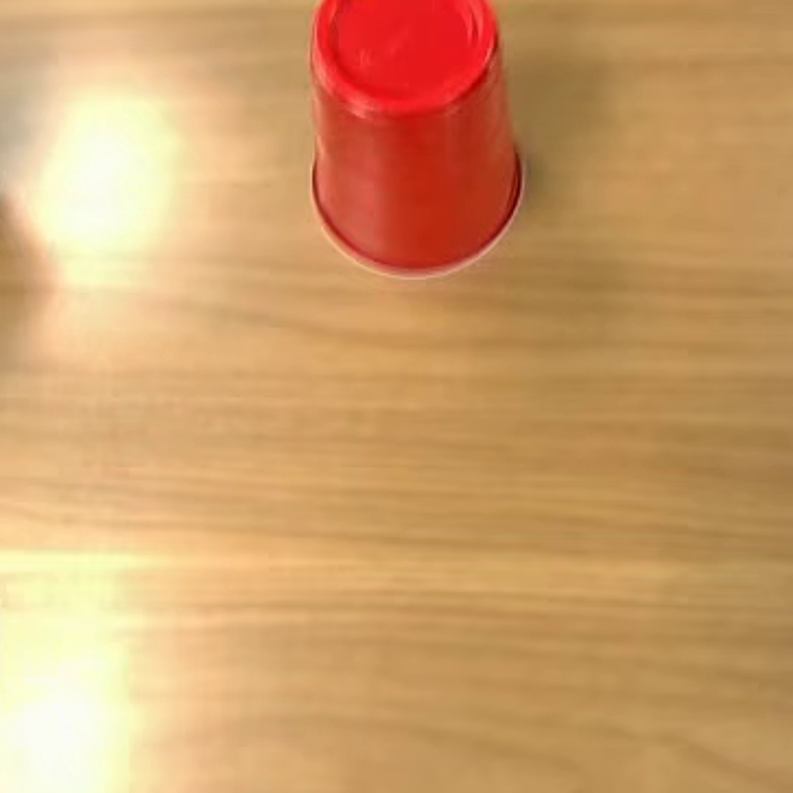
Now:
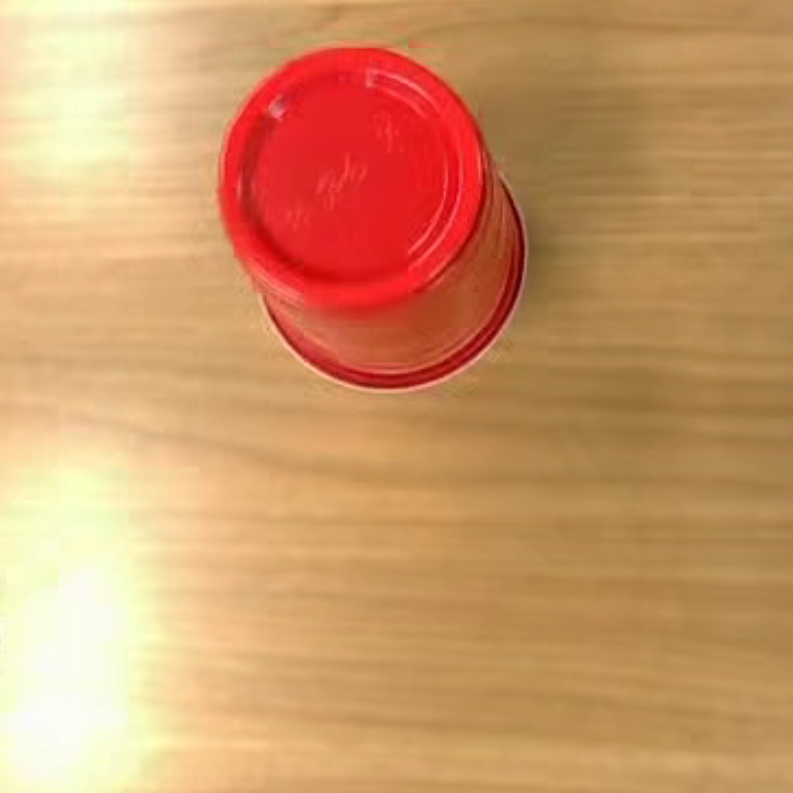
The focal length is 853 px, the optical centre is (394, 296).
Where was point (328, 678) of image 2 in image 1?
[362, 505]
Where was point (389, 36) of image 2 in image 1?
hidden
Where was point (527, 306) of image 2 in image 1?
[523, 216]
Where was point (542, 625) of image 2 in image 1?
[539, 460]
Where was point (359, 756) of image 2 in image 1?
[387, 571]
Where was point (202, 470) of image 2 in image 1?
[262, 340]
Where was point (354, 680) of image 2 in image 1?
[384, 507]
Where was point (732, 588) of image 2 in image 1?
[693, 429]
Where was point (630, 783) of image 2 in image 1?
[615, 589]
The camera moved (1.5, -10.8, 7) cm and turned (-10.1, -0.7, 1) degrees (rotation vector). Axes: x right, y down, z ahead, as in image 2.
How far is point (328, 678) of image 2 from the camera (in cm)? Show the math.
In image 1: (362, 505)
Lens distortion: small
Corrected for the turn = (362, 505) rotated by (10.1, 0.7, -1) degrees = (375, 351)
Parallax in y = 351 − 678 = -327 px
Pixels from centre = 351 − 296 = 55 px
Depth = (focal length × move down − pixels from centre × move ahead) / parallax = (853 × (-10.8) − 55 × 7) / (-327) = (-9212.4 − 385) / (-327) = -9597.4 / (-327) = 29.3 cm
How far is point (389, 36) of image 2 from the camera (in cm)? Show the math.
In image 1: hidden, so can't triangulate
Estimated depth ≈ 31.4 cm
